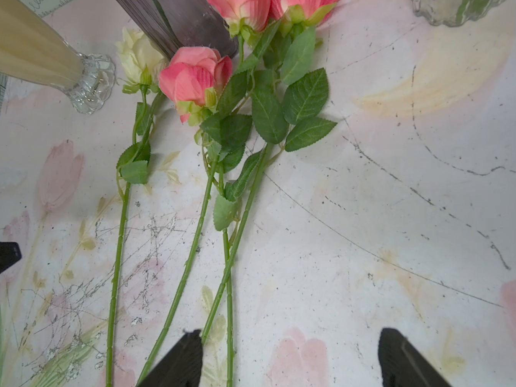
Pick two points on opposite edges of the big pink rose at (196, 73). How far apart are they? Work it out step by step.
True size ≈ 6.7 cm
Opposite edges: (176, 108), (211, 48)
Size in the image = √((211 − 176)² + (108 − 48)²) = 69 px
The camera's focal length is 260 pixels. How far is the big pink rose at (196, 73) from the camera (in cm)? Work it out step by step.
Distance = focal length × true size / size in the image = 260 × 6.7 / 69 = 25.2 cm
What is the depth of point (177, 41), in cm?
26.7
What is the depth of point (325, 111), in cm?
25.1
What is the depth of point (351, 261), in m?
0.216
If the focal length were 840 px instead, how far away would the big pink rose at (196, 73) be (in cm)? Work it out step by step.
Distance = focal length × true size / size in the image = 840 × 6.7 / 69 = 81.6 cm
